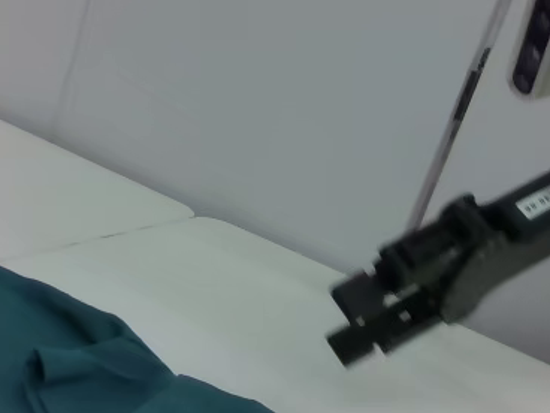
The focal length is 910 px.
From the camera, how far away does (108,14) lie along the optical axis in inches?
35.82

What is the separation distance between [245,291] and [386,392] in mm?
150

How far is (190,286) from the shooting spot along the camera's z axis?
2.190ft

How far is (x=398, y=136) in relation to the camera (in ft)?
2.707

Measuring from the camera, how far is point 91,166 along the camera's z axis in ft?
2.972

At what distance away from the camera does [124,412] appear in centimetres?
43.9

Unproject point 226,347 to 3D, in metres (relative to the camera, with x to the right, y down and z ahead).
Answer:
(-0.031, 0.091, 0.582)

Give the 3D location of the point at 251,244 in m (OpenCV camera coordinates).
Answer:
(-0.021, 0.035, 0.833)

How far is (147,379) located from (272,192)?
1.391 ft

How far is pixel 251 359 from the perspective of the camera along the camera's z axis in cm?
57.7

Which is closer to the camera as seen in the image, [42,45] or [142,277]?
[142,277]

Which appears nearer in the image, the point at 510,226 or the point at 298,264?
the point at 510,226

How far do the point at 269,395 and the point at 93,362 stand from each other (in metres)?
0.126

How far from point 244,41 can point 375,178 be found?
179mm

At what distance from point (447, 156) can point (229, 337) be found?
30.7 cm

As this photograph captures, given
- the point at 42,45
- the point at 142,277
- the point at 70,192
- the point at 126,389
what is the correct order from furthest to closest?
the point at 42,45 → the point at 70,192 → the point at 142,277 → the point at 126,389

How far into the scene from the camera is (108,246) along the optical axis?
69.4 centimetres

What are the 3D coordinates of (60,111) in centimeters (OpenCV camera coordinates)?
(-22.5, -10.0, 94.4)

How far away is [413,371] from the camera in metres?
0.654

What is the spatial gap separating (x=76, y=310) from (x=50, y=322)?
0.056 ft

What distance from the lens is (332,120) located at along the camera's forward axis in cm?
84.3

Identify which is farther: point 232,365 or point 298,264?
point 298,264

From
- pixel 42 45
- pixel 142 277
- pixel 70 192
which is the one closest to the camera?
pixel 142 277
